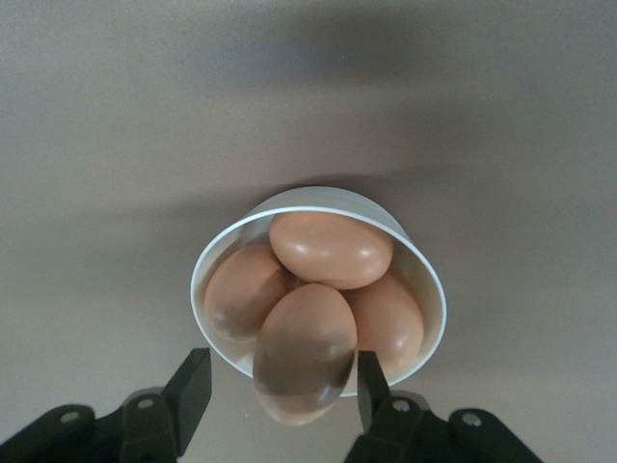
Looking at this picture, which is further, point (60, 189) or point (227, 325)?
point (60, 189)

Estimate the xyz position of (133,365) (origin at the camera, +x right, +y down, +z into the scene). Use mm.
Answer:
(-138, 103, 288)

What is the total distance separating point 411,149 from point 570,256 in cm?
10.5

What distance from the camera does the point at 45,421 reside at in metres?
0.104

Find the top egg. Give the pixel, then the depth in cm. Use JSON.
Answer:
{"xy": [304, 351], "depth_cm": 14.8}

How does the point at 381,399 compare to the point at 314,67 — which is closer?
the point at 381,399

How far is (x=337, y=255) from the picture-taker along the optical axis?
0.519 feet

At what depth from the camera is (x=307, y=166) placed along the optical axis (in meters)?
0.185

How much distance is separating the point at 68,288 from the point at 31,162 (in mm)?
92

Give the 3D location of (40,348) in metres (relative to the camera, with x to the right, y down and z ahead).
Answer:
(-0.212, 0.091, 0.291)

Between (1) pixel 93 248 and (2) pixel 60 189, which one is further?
(1) pixel 93 248

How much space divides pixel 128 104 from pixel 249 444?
29.4 centimetres

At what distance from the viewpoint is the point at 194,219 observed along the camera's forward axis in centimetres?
20.9

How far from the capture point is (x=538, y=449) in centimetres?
28.4

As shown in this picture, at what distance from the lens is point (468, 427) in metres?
0.101

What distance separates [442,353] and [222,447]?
0.733 feet

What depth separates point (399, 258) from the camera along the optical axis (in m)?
0.189

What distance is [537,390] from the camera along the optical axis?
0.821 ft
